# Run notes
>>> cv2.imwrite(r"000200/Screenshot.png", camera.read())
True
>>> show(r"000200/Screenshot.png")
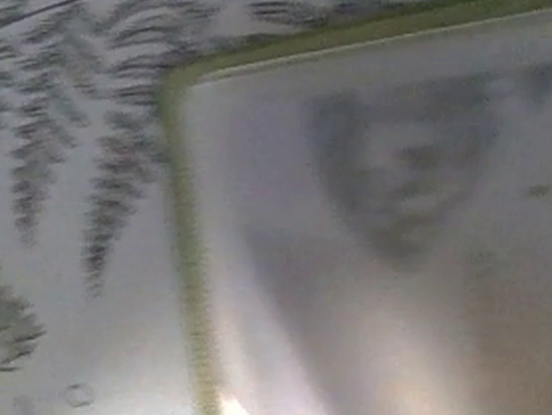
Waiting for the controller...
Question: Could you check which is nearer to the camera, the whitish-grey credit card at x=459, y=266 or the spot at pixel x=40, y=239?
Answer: the whitish-grey credit card at x=459, y=266

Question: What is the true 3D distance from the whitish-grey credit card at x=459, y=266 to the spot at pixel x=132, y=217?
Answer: 2.4 in

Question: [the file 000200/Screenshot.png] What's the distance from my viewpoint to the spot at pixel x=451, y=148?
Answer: 3.6 in

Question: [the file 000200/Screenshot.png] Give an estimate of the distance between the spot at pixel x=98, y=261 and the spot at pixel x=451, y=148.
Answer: 2.7 in

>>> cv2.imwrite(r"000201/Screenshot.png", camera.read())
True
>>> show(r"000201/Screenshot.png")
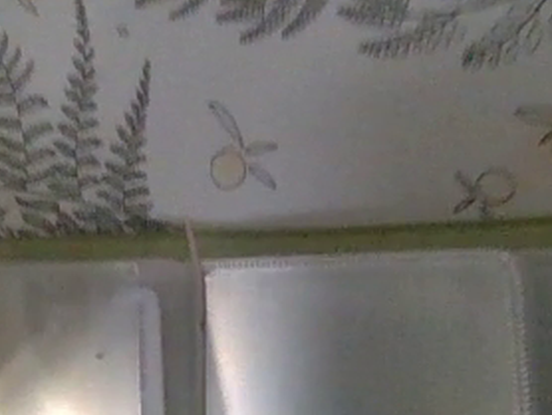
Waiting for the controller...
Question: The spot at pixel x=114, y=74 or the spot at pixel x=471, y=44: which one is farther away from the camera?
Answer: the spot at pixel x=114, y=74

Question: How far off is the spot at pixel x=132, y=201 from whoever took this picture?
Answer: 6.7 in

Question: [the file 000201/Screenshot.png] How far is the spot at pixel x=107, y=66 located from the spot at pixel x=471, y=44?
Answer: 3.2 in

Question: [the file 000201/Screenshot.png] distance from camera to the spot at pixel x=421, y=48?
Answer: 5.2 in

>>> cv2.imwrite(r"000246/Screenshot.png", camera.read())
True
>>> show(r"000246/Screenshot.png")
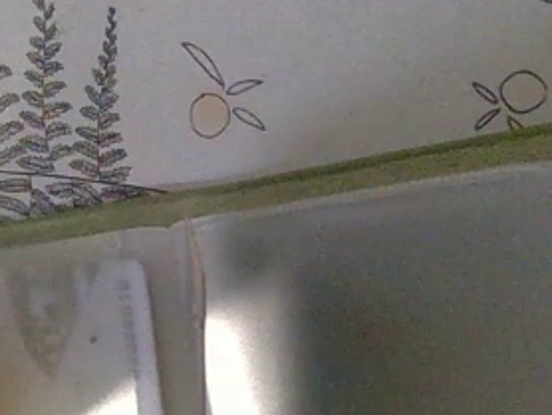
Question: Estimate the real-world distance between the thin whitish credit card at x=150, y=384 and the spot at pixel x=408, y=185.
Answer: 2.2 in

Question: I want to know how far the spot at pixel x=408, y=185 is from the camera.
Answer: 4.4 in

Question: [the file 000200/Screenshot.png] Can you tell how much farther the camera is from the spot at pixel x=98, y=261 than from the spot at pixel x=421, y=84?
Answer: 1.7 in

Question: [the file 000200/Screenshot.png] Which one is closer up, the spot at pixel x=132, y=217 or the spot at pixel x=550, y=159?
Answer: the spot at pixel x=550, y=159

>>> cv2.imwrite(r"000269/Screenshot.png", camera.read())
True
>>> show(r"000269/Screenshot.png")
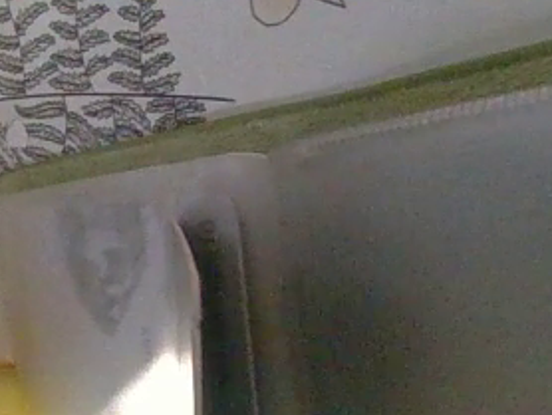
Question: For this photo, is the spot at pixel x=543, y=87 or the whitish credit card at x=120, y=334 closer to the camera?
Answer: the spot at pixel x=543, y=87

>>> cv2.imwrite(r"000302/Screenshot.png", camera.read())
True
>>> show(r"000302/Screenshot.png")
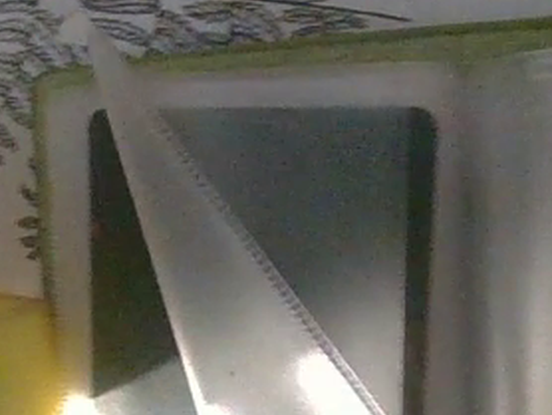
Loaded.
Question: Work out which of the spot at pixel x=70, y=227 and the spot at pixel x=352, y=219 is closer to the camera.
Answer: the spot at pixel x=352, y=219

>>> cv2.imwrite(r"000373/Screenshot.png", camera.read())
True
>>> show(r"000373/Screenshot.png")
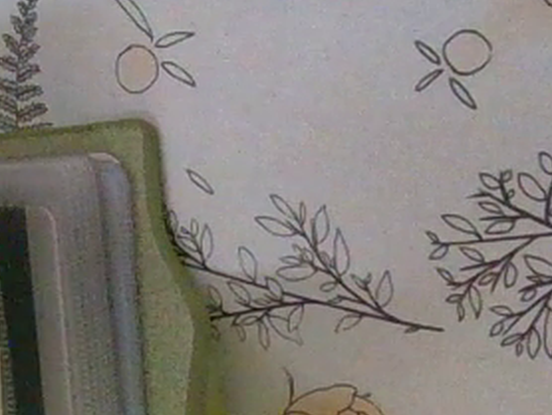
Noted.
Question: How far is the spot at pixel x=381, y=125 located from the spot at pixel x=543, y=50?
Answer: 0.8 in

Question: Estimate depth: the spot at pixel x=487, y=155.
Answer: 4.0 in

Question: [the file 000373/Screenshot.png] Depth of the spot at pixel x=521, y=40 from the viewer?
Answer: 3.8 in

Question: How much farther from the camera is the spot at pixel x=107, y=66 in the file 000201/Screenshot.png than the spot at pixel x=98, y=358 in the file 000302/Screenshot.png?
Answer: 1.4 in

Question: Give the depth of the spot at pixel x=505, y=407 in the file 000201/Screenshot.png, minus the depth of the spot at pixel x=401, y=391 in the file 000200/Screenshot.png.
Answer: 1.0 in

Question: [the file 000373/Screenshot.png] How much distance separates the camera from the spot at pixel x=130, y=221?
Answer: 4.8 in

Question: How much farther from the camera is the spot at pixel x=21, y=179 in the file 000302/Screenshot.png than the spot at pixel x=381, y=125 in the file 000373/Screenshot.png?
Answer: 1.3 in

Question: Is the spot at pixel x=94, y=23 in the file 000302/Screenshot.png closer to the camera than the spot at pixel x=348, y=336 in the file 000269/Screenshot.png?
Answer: nope

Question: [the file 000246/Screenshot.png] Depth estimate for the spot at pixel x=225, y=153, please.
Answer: 5.3 in

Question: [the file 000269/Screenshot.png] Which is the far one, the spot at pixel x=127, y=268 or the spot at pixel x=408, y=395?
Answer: the spot at pixel x=127, y=268

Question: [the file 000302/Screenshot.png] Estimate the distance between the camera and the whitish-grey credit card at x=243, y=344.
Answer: 4.6 in

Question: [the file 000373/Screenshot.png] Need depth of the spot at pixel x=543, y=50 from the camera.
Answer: 3.8 in

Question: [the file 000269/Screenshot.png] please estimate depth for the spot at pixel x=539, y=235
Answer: 3.6 in

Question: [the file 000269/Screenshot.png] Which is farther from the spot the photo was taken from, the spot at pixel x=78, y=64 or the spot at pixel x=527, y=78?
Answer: the spot at pixel x=78, y=64

